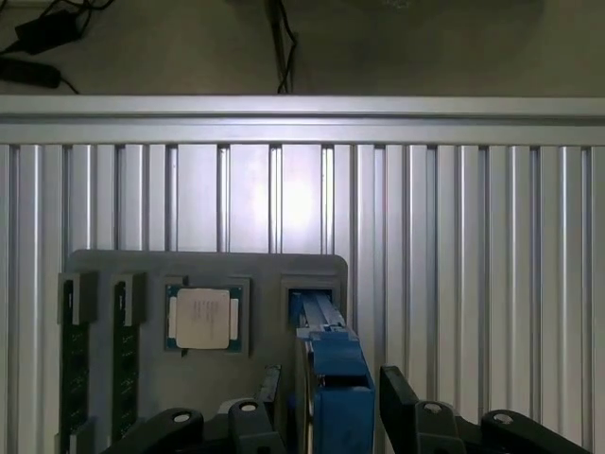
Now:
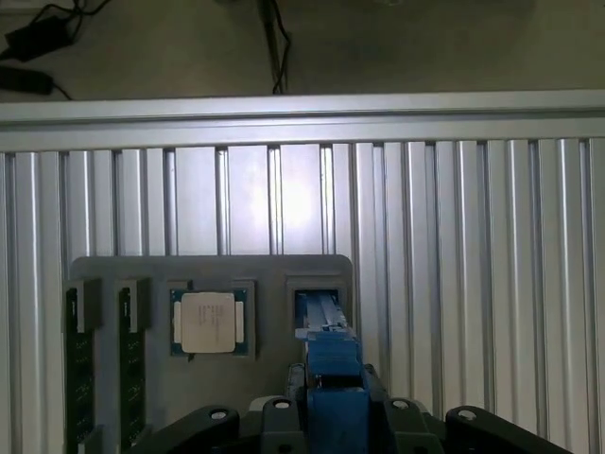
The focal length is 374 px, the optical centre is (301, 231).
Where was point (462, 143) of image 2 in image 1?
[464, 147]
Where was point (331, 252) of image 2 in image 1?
[329, 252]
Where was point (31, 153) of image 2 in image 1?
[35, 146]
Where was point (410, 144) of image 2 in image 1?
[412, 147]
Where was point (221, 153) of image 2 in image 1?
[223, 151]
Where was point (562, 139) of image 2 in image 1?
[564, 146]
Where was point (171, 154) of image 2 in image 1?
[174, 150]
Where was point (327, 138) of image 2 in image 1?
[329, 139]
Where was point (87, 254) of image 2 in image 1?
[87, 247]
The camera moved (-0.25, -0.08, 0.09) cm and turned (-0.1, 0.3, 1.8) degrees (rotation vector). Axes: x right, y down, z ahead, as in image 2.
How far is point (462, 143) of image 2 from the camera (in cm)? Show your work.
In image 1: (464, 147)
Lens distortion: small
Without the rotation = (464, 147) rotated by (0.1, -0.3, -1.8) degrees = (459, 141)
Shift in x = 459 - 462 = -3 px, too small to triangulate
Depth by eye ≈ 28.4 cm
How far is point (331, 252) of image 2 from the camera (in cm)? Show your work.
In image 1: (329, 252)
Lens distortion: small
Without the rotation = (329, 252) rotated by (0.1, -0.3, -1.8) degrees = (328, 250)
Shift in x = 328 - 331 = -3 px, too small to triangulate
Depth by eye ≈ 28.1 cm
